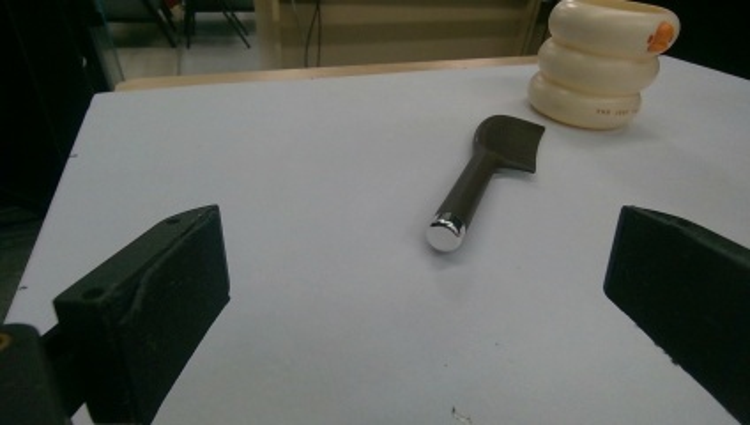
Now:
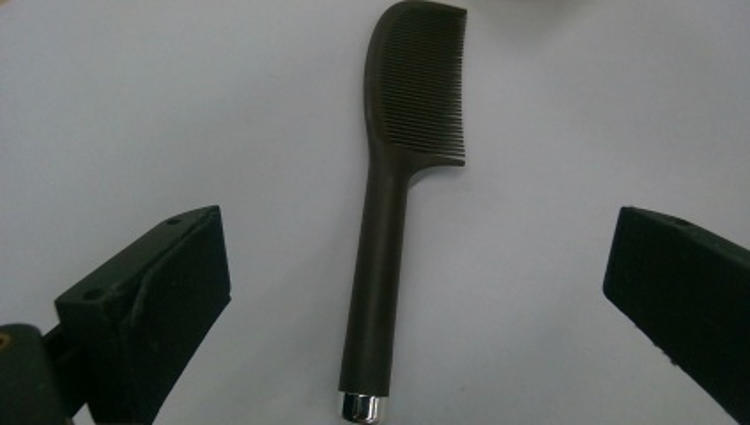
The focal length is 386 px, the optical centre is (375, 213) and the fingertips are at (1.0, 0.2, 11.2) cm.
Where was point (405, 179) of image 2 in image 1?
[492, 169]
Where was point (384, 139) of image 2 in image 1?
[484, 146]
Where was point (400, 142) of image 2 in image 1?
[494, 151]
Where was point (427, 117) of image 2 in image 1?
[513, 148]
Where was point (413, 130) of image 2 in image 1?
[503, 150]
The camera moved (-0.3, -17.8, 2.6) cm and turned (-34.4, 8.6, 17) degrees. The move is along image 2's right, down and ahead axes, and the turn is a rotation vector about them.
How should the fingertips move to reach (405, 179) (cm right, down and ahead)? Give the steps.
Same point in image 1: (492, 169)
Lens distortion: small
Without the rotation = (492, 169) rotated by (34.4, -8.6, -17) degrees = (393, -149)
Disparity in y = -149 - 179 = -328 px
Pixels from centre = -149 - 213 = -362 px
Depth = (focal length * move down - pixels from centre * move ahead) / disparity = (386 * (-17.8) - (-362) * 2.6) / (-328) = (-6870.8 - (-941.2)) / (-328) = -5929.6 / (-328) = 18.1 cm
Right of the camera = (x - centre x) * depth / focal length = (405 - 375) * 18.1 / 386 = 1.4 cm
Down from the camera = (y - centre y) * depth / focal length = (179 - 213) * 18.1 / 386 = -1.6 cm
From the fingertips = (right, down, depth) - fingertips = (1.4, -1.6, 18.1) - (1.0, 0.2, 11.2) = (0.4, -1.8, 6.9) cm
Between the fingers? no
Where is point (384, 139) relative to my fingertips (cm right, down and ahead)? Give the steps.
Same point in image 1: (484, 146)
Lens distortion: small
Without the rotation = (484, 146) rotated by (34.4, -8.6, -17) degrees = (377, -188)
Disparity in y = -188 - 139 = -327 px
Pixels from centre = -188 - 213 = -401 px
Depth = (focal length * move down - pixels from centre * move ahead) / disparity = (386 * (-17.8) - (-401) * 2.6) / (-327) = (-6870.8 - (-1042.6)) / (-327) = -5828.2 / (-327) = 17.8 cm
Right of the camera = (x - centre x) * depth / focal length = (384 - 375) * 17.8 / 386 = 0.4 cm
Down from the camera = (y - centre y) * depth / focal length = (139 - 213) * 17.8 / 386 = -3.4 cm
From the fingertips = (right, down, depth) - fingertips = (0.4, -3.4, 17.8) - (1.0, 0.2, 11.2) = (-0.6, -3.6, 6.6) cm
Between the fingers? no
